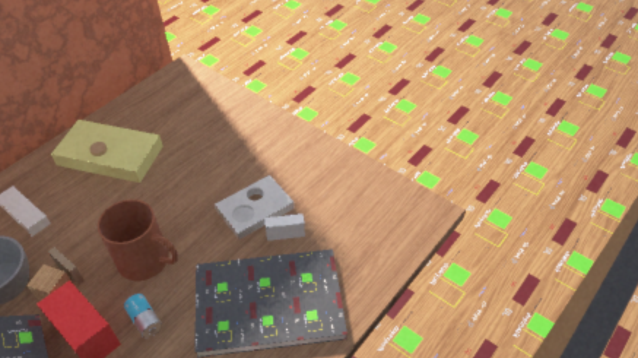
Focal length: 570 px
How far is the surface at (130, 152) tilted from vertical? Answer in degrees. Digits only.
90

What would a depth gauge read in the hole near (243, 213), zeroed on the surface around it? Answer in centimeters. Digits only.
0.8

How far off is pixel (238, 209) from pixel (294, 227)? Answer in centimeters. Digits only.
11.5

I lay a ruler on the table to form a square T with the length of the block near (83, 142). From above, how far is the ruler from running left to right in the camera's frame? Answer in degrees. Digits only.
74

